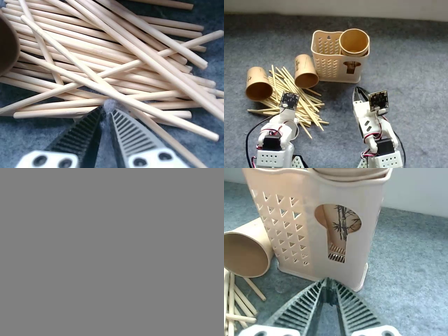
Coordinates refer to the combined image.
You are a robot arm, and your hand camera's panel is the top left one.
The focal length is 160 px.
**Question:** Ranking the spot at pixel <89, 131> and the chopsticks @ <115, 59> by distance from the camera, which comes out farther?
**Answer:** The chopsticks @ <115, 59>, I'd say.

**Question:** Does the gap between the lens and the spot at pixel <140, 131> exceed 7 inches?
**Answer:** no

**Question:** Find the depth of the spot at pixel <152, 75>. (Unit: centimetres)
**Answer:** Depth: 12.7 centimetres.

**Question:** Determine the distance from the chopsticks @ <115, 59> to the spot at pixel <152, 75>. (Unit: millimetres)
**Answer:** 33 millimetres

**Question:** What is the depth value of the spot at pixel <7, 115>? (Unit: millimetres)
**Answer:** I'd say 139 millimetres.

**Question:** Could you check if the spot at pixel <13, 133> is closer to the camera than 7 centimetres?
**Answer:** no

